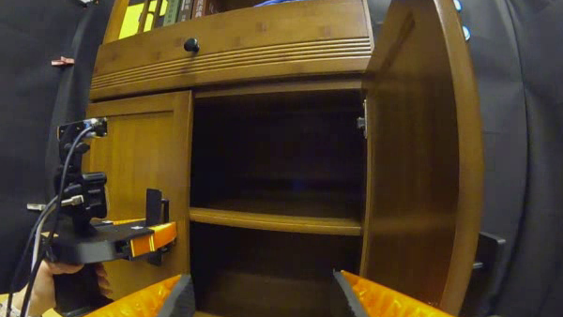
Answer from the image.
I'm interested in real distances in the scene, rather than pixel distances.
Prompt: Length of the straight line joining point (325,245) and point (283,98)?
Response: 483mm.

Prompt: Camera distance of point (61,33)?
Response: 973mm.

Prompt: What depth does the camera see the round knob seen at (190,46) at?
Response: 443mm.

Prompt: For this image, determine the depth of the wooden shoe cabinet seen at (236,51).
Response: 436mm.

